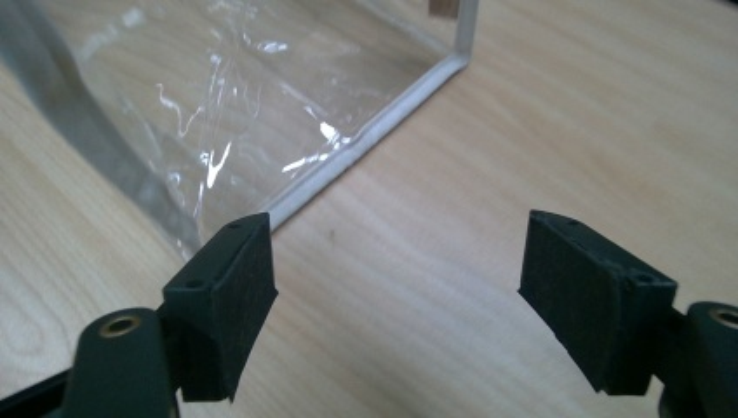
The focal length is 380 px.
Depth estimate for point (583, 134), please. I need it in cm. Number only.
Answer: 22.7
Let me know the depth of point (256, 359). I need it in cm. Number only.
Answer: 14.9
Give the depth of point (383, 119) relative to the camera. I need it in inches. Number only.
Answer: 8.4
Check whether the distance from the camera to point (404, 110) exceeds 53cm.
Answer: No.
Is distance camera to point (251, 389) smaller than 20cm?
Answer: Yes.
